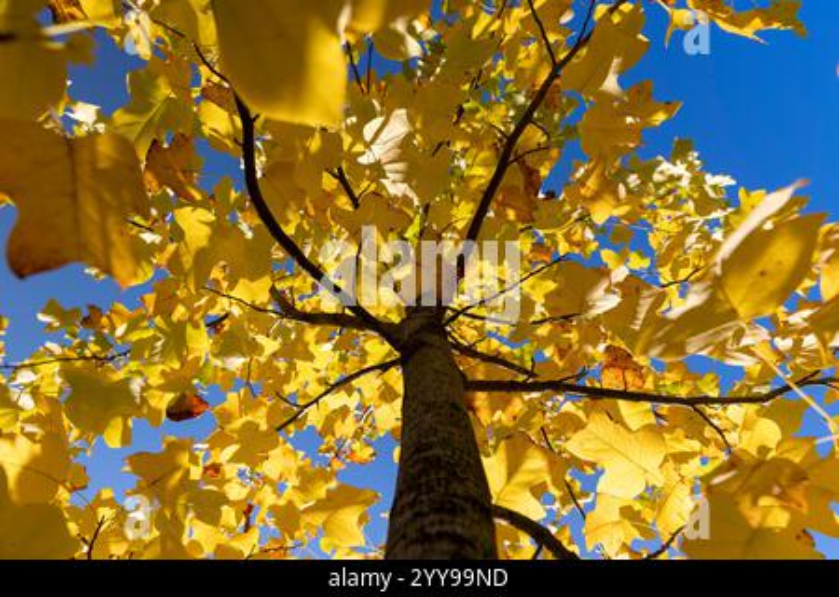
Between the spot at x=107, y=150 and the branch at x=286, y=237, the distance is 0.9 metres.
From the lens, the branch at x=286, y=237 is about 1.8 metres away.
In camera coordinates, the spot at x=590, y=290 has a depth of 1.8 metres.
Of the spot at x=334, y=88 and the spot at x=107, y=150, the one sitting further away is the spot at x=107, y=150.
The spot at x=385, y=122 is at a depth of 1.7 metres.
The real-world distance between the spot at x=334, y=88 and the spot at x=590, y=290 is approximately 1.3 metres.
